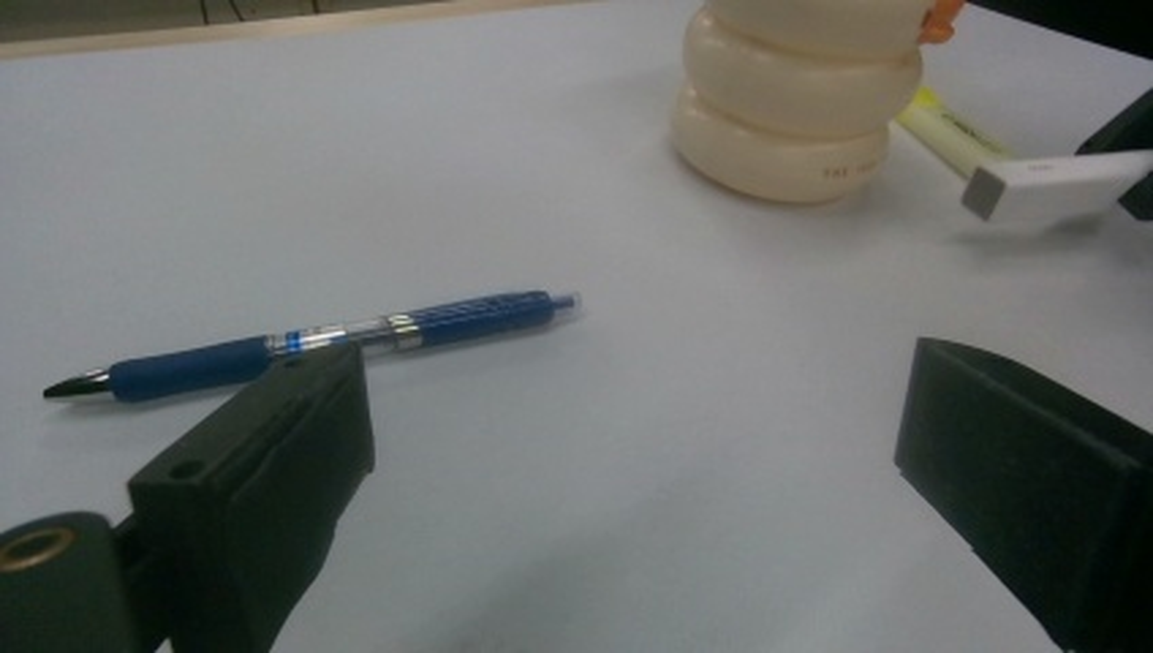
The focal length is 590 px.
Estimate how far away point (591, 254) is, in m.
0.230
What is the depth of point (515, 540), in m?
0.146
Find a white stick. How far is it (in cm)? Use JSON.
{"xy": [1056, 186], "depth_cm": 23.3}
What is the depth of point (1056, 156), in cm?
33.3
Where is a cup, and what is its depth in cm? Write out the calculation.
Position in the image: (798, 104)
Endpoints: (678, 102), (906, 102)
Apparent span = 906 - 678 = 228 px
Actual span: about 9.4 cm
Depth = focal length * actual span / apparent span = 590 * 9.4 / 228 = 24.3 cm
